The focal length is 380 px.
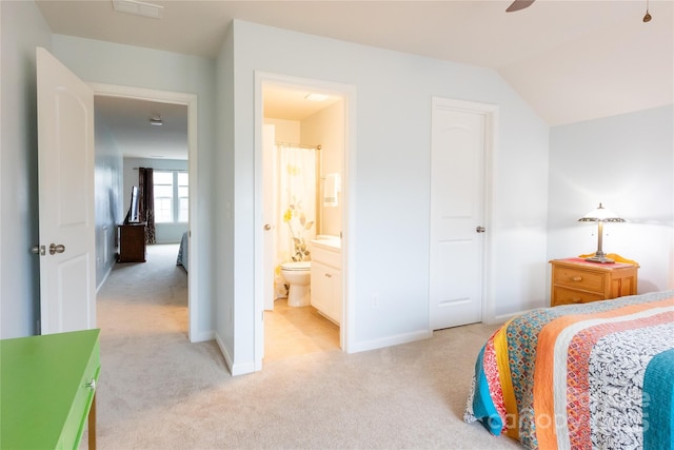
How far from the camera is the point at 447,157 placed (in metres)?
3.39

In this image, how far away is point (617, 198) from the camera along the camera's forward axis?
331 cm

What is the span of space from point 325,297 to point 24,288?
90.5 inches

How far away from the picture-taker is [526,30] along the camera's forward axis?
2.71 m

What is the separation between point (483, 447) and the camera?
182cm

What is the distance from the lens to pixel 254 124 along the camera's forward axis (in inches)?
101

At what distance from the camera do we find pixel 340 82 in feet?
9.37

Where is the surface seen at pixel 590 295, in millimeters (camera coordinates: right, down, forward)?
(2004, 558, 3025)

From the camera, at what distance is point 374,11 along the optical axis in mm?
2402

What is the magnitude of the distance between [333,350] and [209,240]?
138 centimetres

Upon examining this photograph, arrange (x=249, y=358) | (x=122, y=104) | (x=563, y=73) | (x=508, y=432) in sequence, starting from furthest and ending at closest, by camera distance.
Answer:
(x=122, y=104) → (x=563, y=73) → (x=249, y=358) → (x=508, y=432)

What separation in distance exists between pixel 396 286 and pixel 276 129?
2.86 m

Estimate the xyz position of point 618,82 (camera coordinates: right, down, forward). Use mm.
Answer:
(2221, -1121, 3016)

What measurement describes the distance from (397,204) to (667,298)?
5.75 feet

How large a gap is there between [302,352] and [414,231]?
1326 mm

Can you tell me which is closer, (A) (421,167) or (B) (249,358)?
(B) (249,358)

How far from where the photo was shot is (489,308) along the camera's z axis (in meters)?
3.60

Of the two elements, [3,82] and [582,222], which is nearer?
[3,82]

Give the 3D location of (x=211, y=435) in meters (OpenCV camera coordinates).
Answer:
(-0.63, 1.05, 1.91)

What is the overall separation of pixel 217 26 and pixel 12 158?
1464 millimetres

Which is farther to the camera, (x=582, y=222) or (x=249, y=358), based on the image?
(x=582, y=222)

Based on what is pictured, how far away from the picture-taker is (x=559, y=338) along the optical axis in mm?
1596

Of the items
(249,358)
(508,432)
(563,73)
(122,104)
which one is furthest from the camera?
(122,104)
